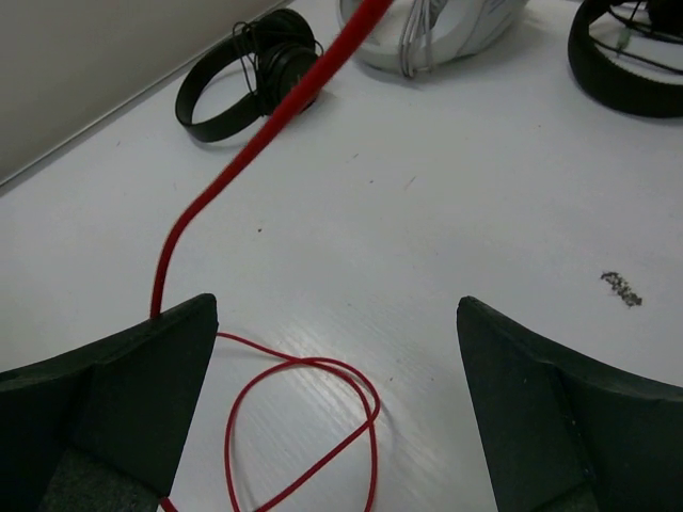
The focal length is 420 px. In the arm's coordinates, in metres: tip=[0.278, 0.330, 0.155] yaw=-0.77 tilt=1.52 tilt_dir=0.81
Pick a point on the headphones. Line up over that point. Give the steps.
Headphones: pixel (281, 40)
Going straight down, the gripper lands at: (388, 416)
Gap right in the picture: about -0.086 m
Gap up in the picture: about 0.370 m
Picture right, in the arm's axes = (cos(yaw), sin(yaw)) = (cos(-0.77), sin(-0.77)) = (0.718, -0.696)
Picture up, in the arm's axes = (-sin(yaw), cos(yaw)) = (0.696, 0.718)
Move = gap right * picture right + gap up * picture up = -0.086 * (0.718, -0.696) + 0.370 * (0.696, 0.718) = (0.196, 0.326) m
Target = tip + move = (0.278, 0.330) + (0.196, 0.326) = (0.474, 0.656) m
Distance to move = sqrt(0.196^2 + 0.326^2) = 0.380 m
Lined up before moving (within 0.02 m)? 0.380 >= 0.02, so no
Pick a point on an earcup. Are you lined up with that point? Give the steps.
Earcup: pixel (285, 63)
Going straight down, the gripper lands at: (388, 416)
Gap right in the picture: about -0.071 m
Gap up in the picture: about 0.303 m
Picture right, in the arm's axes = (cos(yaw), sin(yaw)) = (cos(-0.77), sin(-0.77)) = (0.718, -0.696)
Picture up, in the arm's axes = (-sin(yaw), cos(yaw)) = (0.696, 0.718)
Move = gap right * picture right + gap up * picture up = -0.071 * (0.718, -0.696) + 0.303 * (0.696, 0.718) = (0.160, 0.267) m
Target = tip + move = (0.278, 0.330) + (0.160, 0.267) = (0.438, 0.597) m
Distance to move = sqrt(0.160^2 + 0.267^2) = 0.311 m
Lined up (within 0.02 m)? 0.311 >= 0.02, so no
